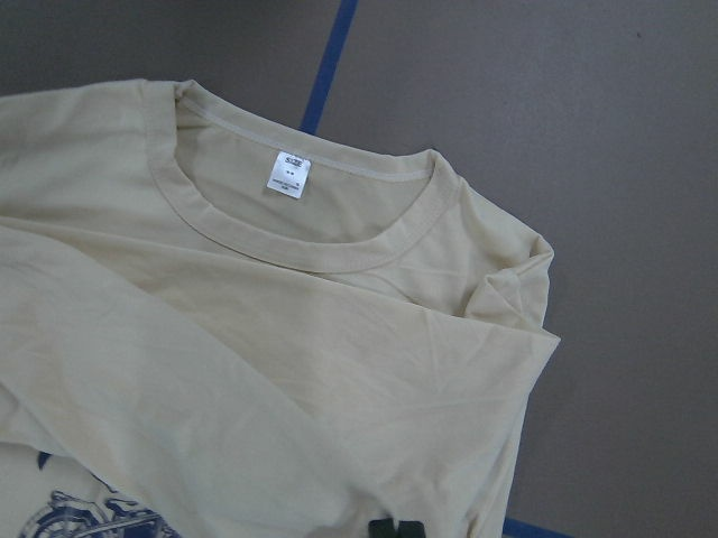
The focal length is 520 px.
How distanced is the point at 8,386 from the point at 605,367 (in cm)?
33.2

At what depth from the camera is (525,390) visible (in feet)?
1.013

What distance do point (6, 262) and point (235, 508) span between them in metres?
0.173

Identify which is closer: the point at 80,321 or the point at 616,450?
the point at 80,321

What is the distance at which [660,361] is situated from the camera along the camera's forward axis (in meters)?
0.326

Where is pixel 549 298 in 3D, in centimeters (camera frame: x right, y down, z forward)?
(11.8, 1.7, 32.5)

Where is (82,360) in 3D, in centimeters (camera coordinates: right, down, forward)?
(-13.3, 4.2, 25.0)

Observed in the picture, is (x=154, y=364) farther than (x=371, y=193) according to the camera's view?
No

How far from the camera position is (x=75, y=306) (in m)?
0.259

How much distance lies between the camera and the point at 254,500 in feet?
0.752

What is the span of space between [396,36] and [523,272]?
16.9 cm

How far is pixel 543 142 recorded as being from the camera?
0.331 m

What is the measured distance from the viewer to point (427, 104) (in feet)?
1.074

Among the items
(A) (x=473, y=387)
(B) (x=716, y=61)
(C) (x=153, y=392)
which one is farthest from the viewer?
(B) (x=716, y=61)

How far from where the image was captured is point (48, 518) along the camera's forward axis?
0.294 meters

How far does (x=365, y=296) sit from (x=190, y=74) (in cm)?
17.3

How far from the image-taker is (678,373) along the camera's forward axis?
1.071 feet

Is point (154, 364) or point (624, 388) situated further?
point (624, 388)

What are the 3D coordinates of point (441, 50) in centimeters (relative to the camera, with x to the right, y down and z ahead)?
(5.2, -14.0, 33.0)

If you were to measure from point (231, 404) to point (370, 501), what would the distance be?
76 mm

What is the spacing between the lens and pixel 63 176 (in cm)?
30.8

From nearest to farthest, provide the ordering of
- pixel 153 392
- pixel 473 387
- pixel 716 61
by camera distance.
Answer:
pixel 153 392 < pixel 473 387 < pixel 716 61

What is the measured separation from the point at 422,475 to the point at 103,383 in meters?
0.181
